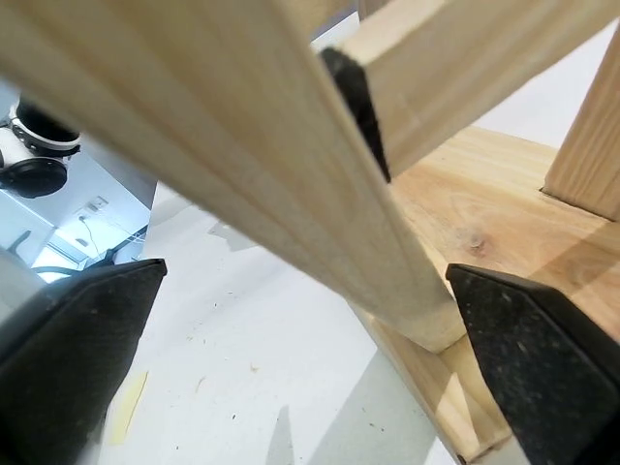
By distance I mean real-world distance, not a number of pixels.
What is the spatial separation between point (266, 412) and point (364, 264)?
0.408 feet

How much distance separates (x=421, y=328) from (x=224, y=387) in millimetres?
133

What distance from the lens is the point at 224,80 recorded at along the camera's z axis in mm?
37

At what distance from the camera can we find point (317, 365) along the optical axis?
16.1 centimetres

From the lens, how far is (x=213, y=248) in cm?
30.1

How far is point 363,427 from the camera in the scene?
0.427ft

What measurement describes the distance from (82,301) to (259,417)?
12.4 cm

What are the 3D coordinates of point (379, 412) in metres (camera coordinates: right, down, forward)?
(0.031, 0.072, 0.131)

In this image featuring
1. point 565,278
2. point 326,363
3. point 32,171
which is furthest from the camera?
point 32,171

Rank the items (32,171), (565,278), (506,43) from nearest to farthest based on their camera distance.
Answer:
(506,43), (565,278), (32,171)

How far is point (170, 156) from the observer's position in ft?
0.137

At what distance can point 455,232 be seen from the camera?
6.24 inches

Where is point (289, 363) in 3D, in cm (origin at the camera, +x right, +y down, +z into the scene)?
(-1.1, 6.6, 17.0)

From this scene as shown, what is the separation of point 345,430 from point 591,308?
0.112 meters

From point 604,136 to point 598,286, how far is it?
0.211 feet

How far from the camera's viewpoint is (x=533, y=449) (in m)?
0.063

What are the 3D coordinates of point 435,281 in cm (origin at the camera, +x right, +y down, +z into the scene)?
(3.8, 1.0, 8.9)

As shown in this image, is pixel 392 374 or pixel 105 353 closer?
pixel 105 353

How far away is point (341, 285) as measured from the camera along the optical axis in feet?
0.244

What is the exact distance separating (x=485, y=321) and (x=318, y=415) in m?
0.100

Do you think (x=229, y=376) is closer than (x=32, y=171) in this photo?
Yes

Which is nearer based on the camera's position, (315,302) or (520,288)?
(520,288)

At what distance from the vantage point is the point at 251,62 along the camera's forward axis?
0.123 ft
